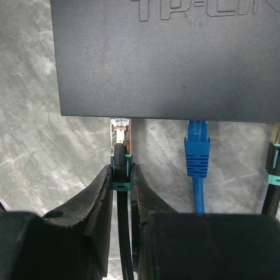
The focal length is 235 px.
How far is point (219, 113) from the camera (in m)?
0.106
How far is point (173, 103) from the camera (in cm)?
11.0
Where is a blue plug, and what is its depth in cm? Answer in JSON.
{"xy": [197, 149], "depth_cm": 12.6}
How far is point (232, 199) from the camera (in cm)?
14.2
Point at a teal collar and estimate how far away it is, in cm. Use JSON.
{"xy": [279, 180], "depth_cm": 12.1}
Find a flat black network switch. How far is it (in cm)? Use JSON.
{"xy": [185, 60], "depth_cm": 10.3}
